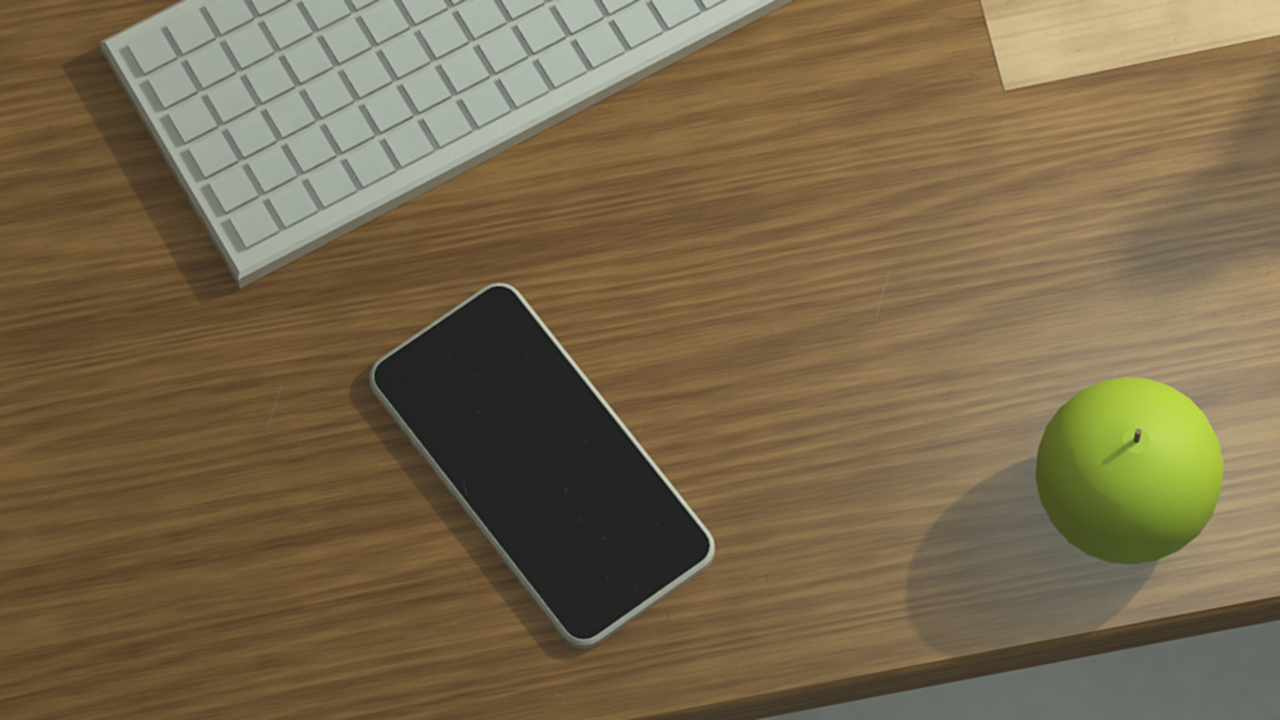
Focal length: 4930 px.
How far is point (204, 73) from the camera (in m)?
2.148
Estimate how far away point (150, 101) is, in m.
2.146
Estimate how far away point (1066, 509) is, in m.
2.033
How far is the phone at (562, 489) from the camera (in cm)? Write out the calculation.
Real span: about 15.8 cm
Edges: (433, 323), (652, 606)
Span in pixels = sqrt((652 - 433)^2 + (606 - 323)^2) = 358 px
Distance from the camera = focal length * real span / span in pixels = 4930 * 15.8 / 358 = 217.6 cm
